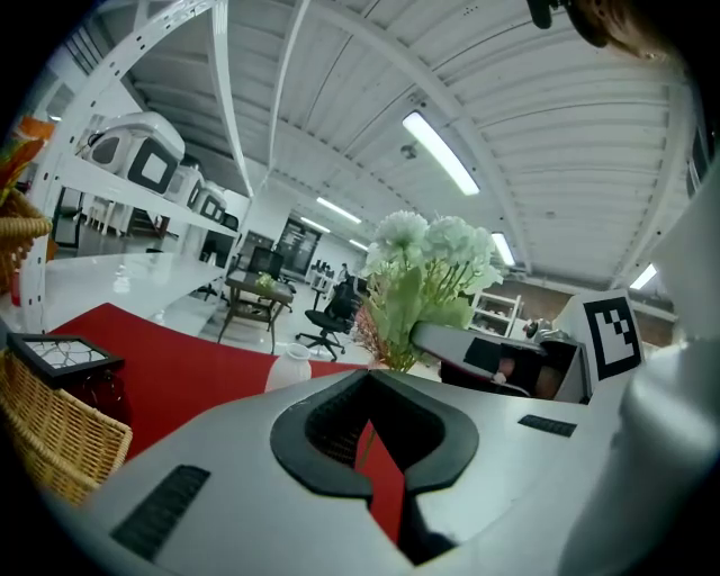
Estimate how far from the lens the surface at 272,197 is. 160.3 inches.
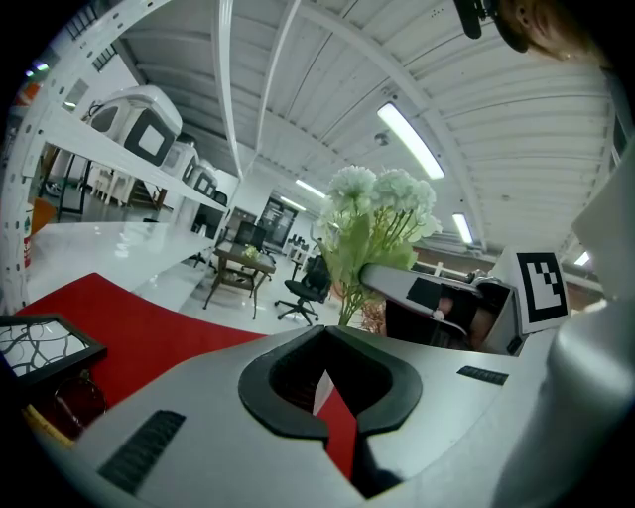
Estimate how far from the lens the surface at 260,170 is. 165.9 inches.
